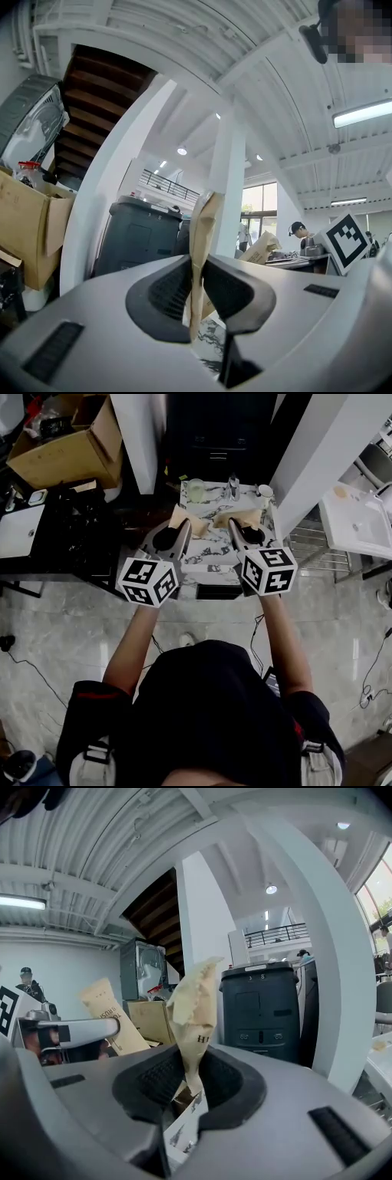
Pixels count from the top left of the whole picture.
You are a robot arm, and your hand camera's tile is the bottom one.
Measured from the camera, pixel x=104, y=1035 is 11.5 centimeters away.
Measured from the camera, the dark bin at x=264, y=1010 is 67.4 centimeters away.
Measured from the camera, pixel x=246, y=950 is 189.1 centimeters away.
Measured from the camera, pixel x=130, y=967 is 143.2 centimeters away.
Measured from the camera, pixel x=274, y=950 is 463.1 centimeters away.
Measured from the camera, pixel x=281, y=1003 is 63.0 centimeters away.
